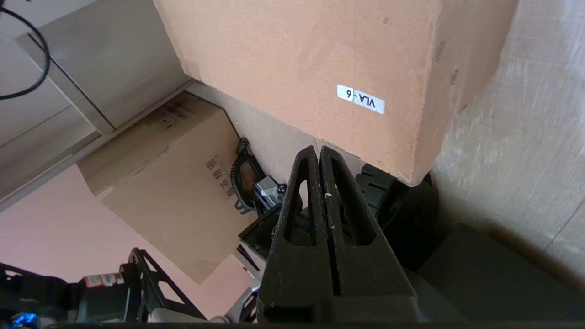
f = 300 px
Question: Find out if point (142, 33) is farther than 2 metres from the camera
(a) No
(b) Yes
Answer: a

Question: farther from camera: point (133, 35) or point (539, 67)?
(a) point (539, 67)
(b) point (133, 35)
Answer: b

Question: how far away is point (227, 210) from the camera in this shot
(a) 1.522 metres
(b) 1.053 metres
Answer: b

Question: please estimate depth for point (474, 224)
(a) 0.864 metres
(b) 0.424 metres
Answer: b

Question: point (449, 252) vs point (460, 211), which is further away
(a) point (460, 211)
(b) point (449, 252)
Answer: a

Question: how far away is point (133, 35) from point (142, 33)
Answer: 0.022 metres.

